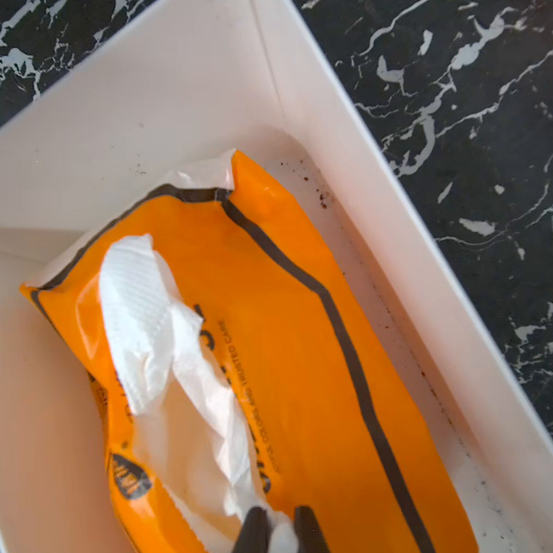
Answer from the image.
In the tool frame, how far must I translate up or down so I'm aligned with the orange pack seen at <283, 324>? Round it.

Up: 4 cm

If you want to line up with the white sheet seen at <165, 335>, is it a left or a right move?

Left

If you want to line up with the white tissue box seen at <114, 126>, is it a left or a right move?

Left

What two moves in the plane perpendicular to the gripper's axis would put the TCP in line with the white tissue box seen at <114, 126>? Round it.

Left: 6 cm, then up: 9 cm

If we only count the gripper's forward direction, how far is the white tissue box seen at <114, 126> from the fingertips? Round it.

8 cm

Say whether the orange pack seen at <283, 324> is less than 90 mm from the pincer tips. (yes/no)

Yes

